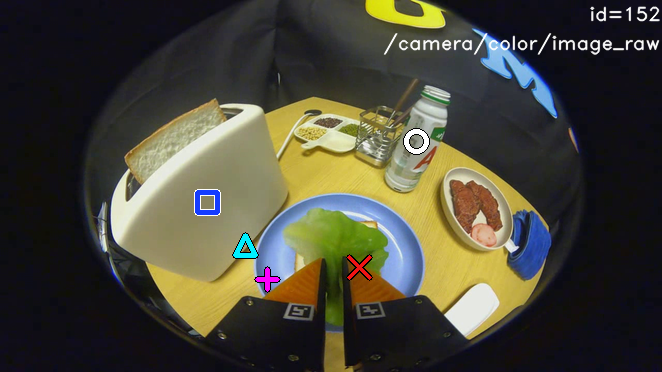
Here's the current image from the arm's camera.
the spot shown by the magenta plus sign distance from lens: 17 cm
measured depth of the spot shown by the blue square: 12 cm
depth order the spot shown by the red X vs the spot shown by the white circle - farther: the spot shown by the white circle
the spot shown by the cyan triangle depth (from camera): 20 cm
